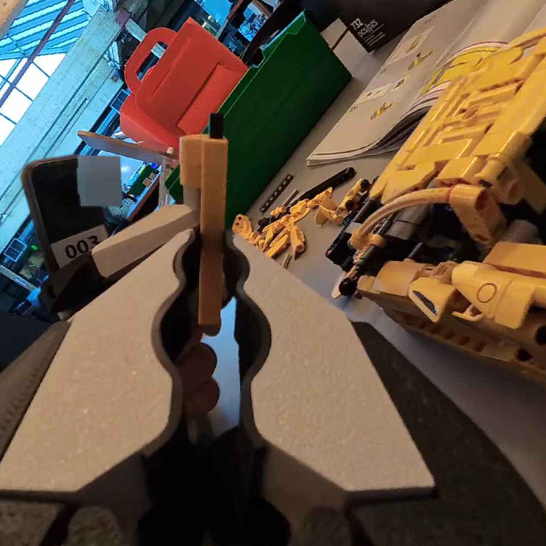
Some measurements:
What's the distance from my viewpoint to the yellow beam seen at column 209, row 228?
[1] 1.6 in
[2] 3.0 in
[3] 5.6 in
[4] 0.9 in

[3] 5.6 in

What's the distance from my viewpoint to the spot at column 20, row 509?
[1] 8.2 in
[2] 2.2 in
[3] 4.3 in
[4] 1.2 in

[2] 2.2 in

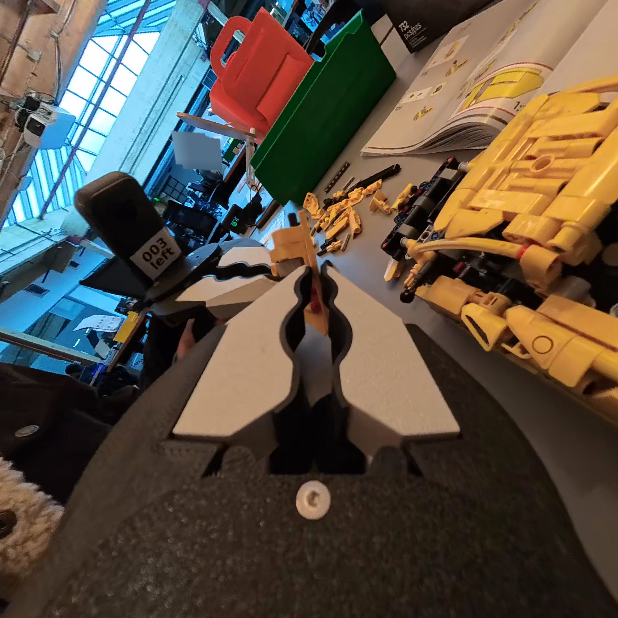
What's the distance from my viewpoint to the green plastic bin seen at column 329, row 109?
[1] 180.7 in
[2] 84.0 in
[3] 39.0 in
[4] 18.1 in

[4] 18.1 in

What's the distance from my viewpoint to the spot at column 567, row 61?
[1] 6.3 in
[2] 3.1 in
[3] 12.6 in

[1] 6.3 in

